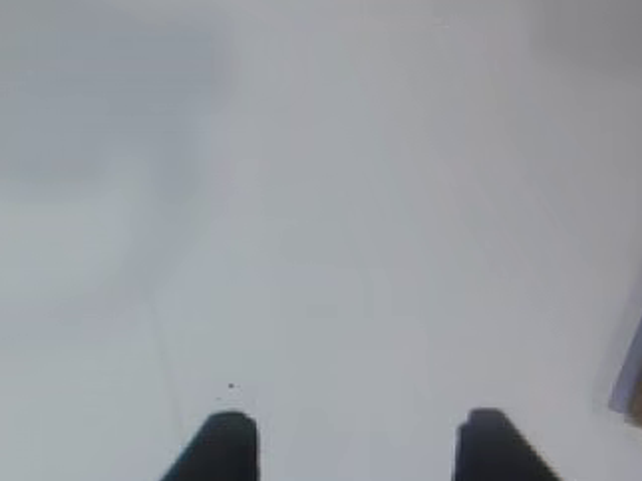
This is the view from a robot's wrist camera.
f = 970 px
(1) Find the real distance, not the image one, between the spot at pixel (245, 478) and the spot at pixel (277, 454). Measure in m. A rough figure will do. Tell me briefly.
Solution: roughly 0.18 metres
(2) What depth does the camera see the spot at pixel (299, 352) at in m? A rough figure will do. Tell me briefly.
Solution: Close to 0.28 metres.
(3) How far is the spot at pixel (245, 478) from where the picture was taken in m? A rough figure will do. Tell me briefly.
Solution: 0.10 metres or so.
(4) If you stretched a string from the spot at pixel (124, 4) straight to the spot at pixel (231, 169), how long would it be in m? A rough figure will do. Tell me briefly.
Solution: About 0.05 metres apart.
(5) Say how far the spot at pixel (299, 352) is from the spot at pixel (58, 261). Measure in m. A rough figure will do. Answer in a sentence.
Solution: I get 0.07 metres.
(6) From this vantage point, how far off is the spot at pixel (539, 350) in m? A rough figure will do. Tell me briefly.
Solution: Roughly 0.28 metres.
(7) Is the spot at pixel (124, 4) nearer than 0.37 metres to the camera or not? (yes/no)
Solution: yes
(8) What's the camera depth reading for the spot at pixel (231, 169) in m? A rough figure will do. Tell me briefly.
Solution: About 0.27 metres.
